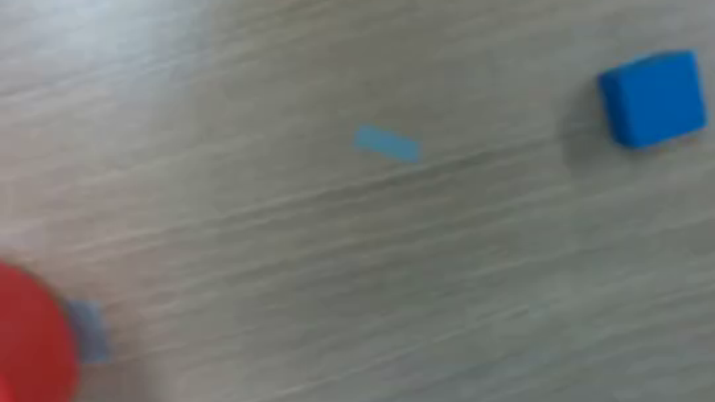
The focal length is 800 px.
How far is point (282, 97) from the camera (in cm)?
28.2
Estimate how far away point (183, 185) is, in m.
0.29
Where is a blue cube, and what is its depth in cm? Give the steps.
Location: (653, 98)
Edges: (606, 112), (701, 87)
Size in pixels = sqrt((701 - 606)^2 + (112 - 87)^2) = 98 px
Actual size ≈ 3.2 cm
Distance from the camera = focal length * actual size / size in pixels = 800 * 3.2 / 98 = 26.1 cm
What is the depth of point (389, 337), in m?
0.31
